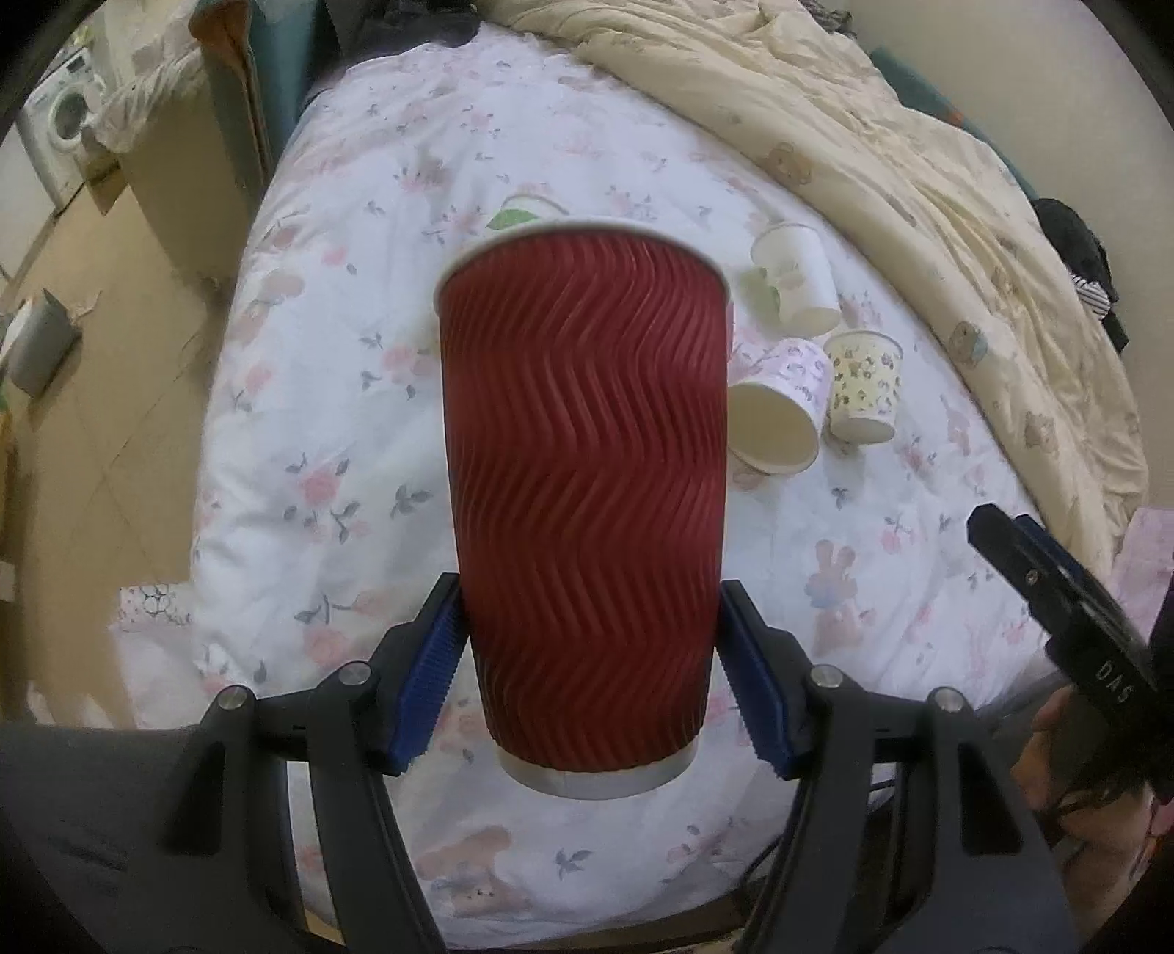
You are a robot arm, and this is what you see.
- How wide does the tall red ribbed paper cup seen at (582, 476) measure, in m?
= 0.063
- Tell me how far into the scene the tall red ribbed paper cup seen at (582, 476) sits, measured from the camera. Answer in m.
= 0.085
